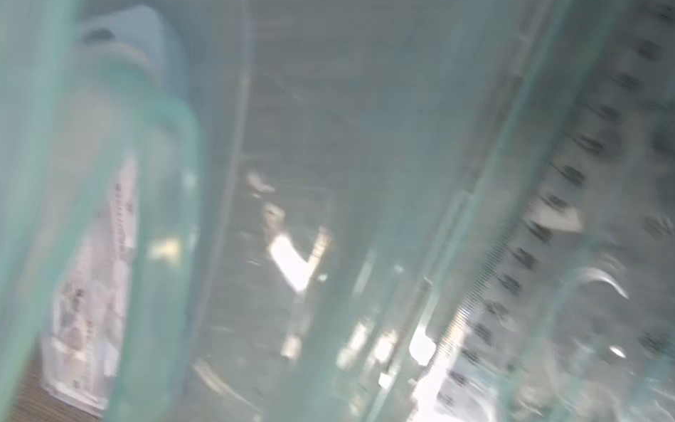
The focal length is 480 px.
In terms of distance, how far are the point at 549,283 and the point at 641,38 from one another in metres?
0.081

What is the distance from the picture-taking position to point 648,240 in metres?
0.148

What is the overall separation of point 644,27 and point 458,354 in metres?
0.125

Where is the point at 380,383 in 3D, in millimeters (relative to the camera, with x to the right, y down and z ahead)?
(19, 69, 207)

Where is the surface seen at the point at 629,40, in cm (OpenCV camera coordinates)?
(9.2, -5.0, 14.3)

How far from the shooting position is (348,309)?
211 millimetres

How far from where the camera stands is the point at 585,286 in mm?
159

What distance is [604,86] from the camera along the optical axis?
0.488ft

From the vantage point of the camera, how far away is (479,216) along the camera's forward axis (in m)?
0.176

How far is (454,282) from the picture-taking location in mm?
184

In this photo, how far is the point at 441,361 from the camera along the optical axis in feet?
0.627

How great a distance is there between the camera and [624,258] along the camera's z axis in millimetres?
152

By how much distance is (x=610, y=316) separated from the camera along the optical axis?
0.156 m

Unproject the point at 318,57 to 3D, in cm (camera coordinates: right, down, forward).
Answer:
(-0.8, -6.1, 20.2)

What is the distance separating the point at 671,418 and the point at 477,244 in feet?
0.267

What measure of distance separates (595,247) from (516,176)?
3.4cm
